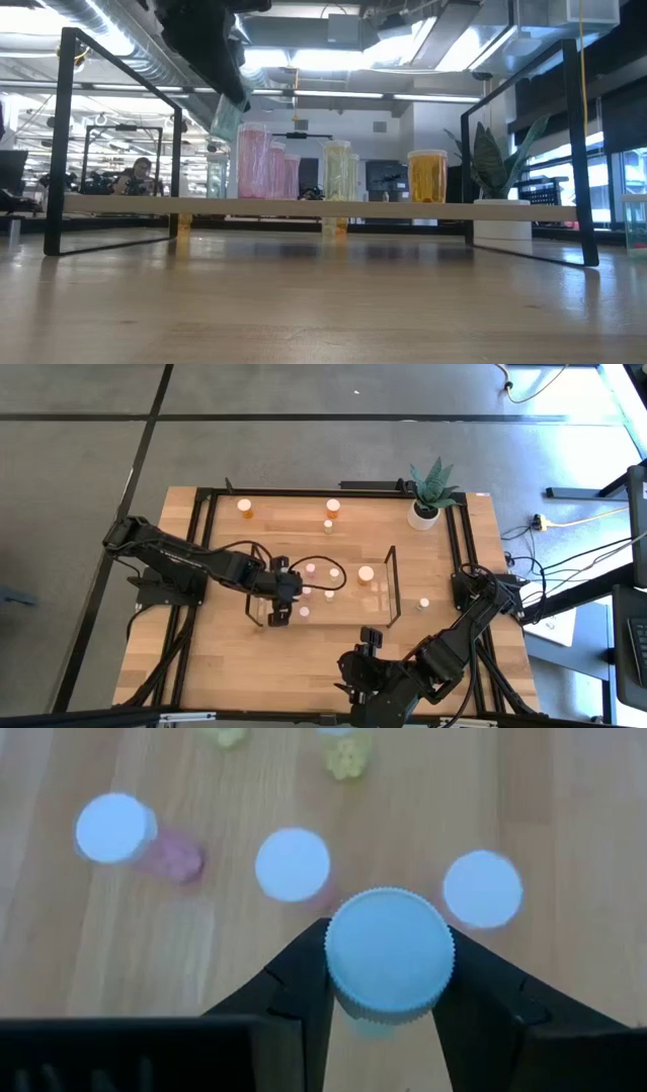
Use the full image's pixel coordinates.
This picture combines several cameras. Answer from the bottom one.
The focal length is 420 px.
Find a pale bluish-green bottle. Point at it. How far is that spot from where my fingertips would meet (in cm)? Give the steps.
Where the fingertips would meet: at (385, 942), depth ≈ 11.0 cm
Pale bluish-green bottle: at (389, 953), depth ≈ 8.6 cm
Ahead = object depth − fingertip depth = 8.6 − 11.0 = -2.4 cm
Right of the fingertips ≈ -0.2 cm
Down from the fingertips ≈ -0.2 cm
Distance = √(ahead² + right² + down²) = √((-2.4)² + (-0.2)² + (-0.2)²) = 2.4 cm
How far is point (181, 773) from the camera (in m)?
0.223
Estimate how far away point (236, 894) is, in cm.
20.9
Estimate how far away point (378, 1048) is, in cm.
19.1
